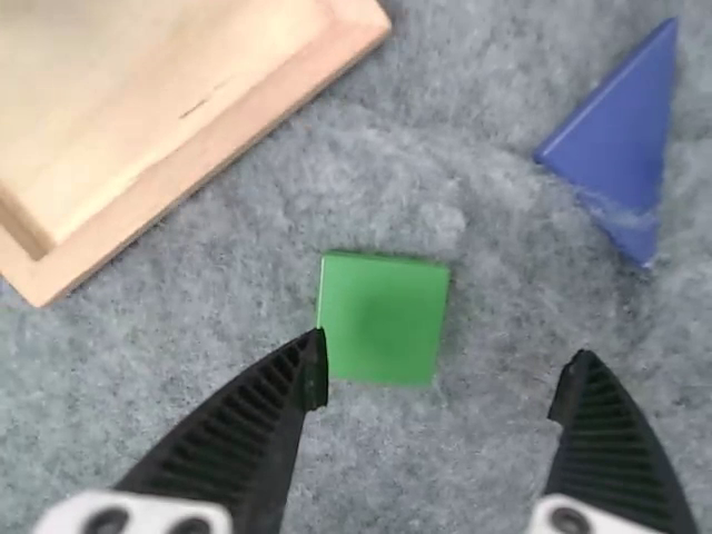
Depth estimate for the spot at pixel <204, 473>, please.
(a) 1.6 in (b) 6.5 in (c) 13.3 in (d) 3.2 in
d
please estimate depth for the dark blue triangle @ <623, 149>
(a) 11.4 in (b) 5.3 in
b
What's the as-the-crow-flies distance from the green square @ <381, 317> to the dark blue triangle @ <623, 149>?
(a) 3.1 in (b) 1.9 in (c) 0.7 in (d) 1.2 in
a
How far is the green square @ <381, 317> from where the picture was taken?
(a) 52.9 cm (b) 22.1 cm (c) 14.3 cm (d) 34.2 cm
c
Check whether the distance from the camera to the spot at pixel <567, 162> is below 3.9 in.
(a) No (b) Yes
a
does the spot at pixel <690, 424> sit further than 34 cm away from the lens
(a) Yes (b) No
b
